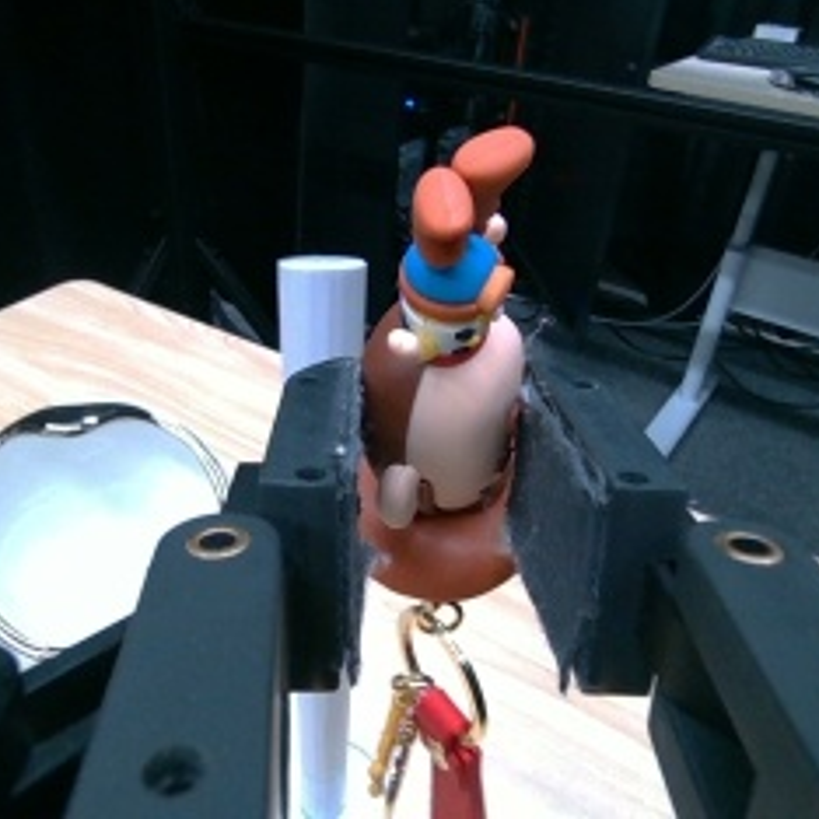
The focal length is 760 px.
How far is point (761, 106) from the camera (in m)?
0.985
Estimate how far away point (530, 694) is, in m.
0.379
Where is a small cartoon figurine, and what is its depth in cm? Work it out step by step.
Pixel: (442, 355)
Endpoints: (365, 360), (522, 365)
Span in the image = sqrt((522 - 365)^2 + (365 - 360)^2) = 157 px
Actual span ≈ 2.0 cm
Depth = focal length * actual span / span in the image = 760 * 2.0 / 157 = 9.7 cm
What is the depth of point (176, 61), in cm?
134.4
